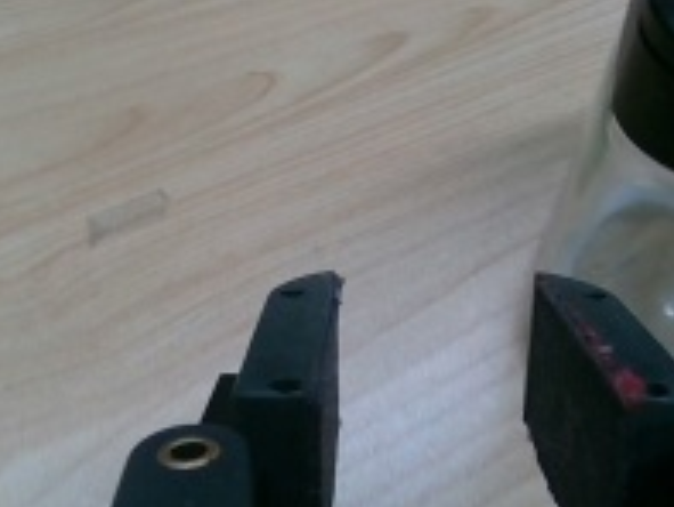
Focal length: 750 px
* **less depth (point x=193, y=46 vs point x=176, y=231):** point x=176, y=231
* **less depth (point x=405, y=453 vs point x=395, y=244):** point x=405, y=453
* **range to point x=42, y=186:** 20.1 centimeters
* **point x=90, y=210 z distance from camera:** 19.6 centimeters
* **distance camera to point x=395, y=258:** 18.8 centimeters
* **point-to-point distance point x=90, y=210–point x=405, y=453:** 10.4 centimeters
